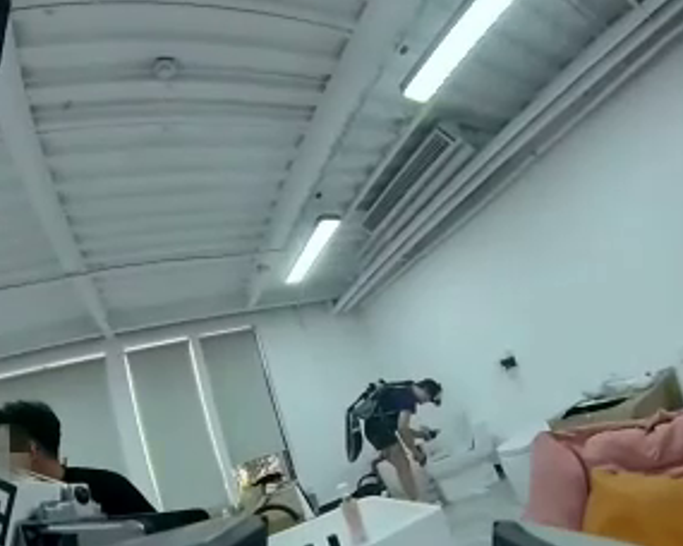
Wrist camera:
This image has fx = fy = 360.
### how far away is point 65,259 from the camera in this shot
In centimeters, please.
249.6 centimeters

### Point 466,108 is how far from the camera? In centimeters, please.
259.3 centimeters

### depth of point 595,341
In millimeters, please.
2267 millimeters

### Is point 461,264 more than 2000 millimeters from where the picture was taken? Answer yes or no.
yes

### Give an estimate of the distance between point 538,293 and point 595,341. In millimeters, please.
620 millimeters

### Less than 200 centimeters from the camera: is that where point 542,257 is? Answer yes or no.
no

